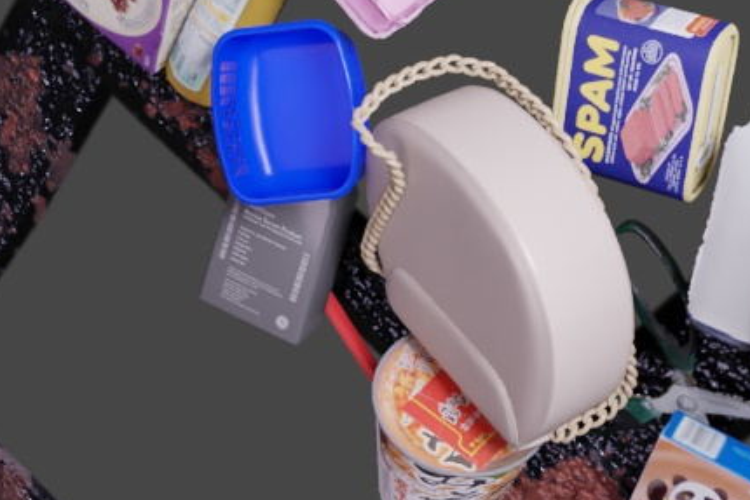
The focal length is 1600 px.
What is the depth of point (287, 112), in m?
1.019
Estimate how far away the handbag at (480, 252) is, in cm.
99.7
